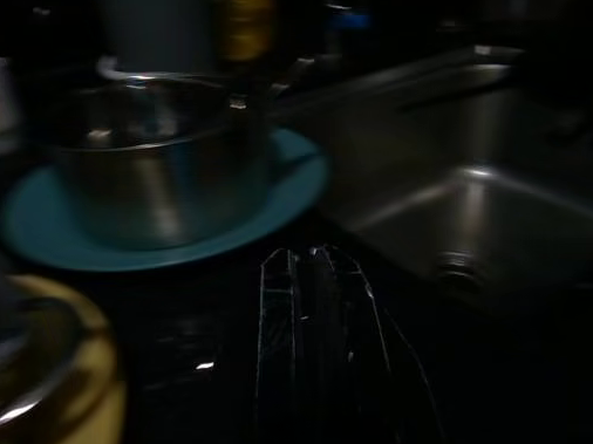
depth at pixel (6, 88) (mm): 434
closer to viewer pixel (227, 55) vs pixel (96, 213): pixel (96, 213)
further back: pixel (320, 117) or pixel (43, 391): pixel (320, 117)
